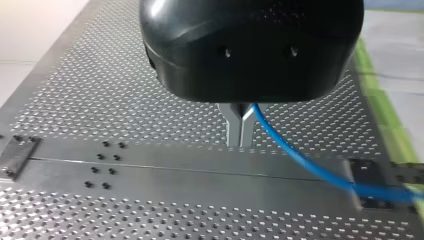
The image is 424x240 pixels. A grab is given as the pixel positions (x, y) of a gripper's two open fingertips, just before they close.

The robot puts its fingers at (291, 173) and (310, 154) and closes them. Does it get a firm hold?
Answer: Yes

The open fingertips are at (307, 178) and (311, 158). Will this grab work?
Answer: Yes

